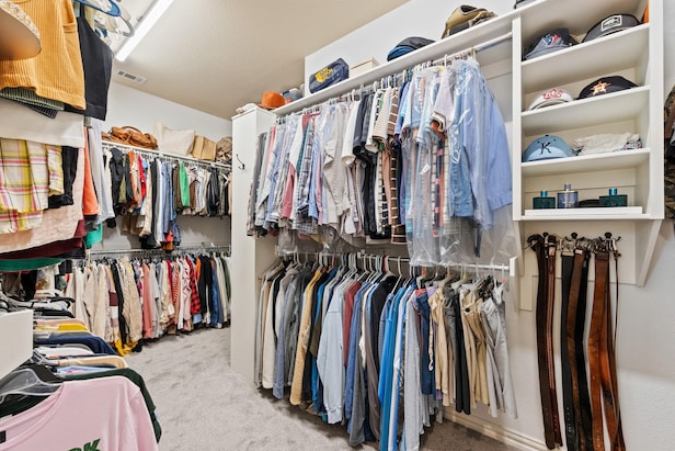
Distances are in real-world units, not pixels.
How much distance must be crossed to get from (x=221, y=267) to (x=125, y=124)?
2.04 metres

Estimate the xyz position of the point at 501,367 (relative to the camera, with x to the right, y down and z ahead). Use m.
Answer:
(0.74, 0.64, 1.27)

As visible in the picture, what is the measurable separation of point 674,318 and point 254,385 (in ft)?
7.99

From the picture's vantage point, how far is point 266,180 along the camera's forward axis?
1900mm

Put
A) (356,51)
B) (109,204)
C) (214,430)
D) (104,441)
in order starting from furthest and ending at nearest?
(356,51) → (214,430) → (109,204) → (104,441)

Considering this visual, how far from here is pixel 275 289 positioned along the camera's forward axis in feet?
6.59

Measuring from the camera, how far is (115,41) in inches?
98.5

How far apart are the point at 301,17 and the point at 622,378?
9.61ft

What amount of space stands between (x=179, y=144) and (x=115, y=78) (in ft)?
2.85

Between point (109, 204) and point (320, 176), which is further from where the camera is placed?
point (320, 176)

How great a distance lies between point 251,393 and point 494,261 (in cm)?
188

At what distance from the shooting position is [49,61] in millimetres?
695

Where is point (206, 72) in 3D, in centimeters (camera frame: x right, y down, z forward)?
(-138, -161, 304)

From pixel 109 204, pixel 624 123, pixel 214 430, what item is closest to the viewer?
pixel 109 204

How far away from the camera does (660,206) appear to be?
101 centimetres

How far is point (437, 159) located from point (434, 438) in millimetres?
1559

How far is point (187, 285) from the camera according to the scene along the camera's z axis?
10.8 ft

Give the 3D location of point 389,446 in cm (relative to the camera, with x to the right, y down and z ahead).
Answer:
(26, 108, 138)

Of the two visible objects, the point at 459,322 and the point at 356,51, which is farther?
the point at 356,51

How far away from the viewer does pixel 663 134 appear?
102 cm

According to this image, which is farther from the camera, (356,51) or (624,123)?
(356,51)

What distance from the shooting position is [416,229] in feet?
4.34

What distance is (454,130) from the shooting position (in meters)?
1.21
